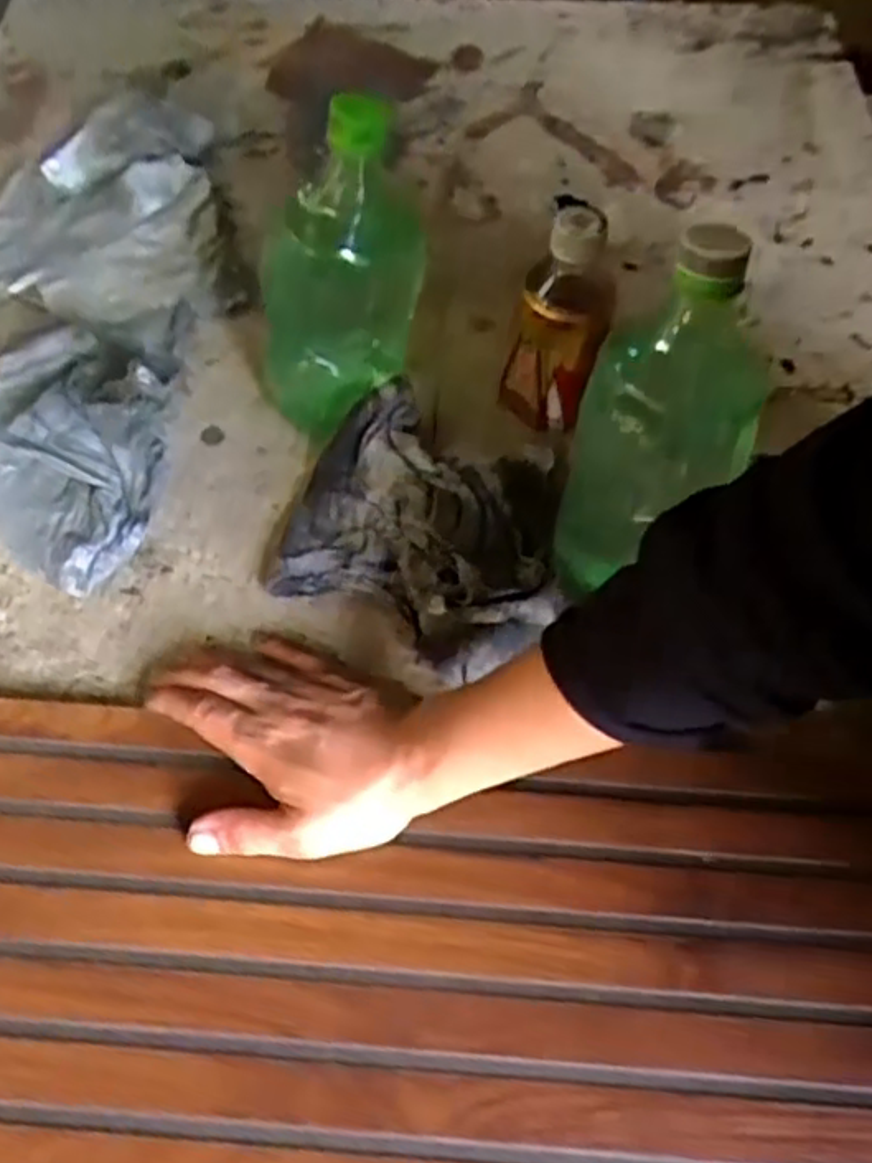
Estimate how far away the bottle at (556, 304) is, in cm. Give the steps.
Opposite edges: (595, 207), (533, 430)
Real size ≈ 13.6 cm
Size in pixels = √((595 - 533)² + (430 - 207)²) = 231 px
Focal length ≈ 950 px
Depth = focal length · real size / size in pixels = 950 · 13.6 / 231 = 55.9 cm
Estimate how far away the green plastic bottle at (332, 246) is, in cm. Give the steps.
Opposite edges: (384, 98), (308, 436)
Real size ≈ 19.7 cm
Size in pixels = √((384 - 308)² + (436 - 98)²) = 346 px
Depth = focal length · real size / size in pixels = 950 · 19.7 / 346 = 54.1 cm
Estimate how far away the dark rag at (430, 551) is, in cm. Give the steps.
Opposite edges: (315, 460), (558, 614)
Real size ≈ 16.4 cm
Size in pixels = √((558 - 315)² + (614 - 460)²) = 288 px
Depth = focal length · real size / size in pixels = 950 · 16.4 / 288 = 54.1 cm
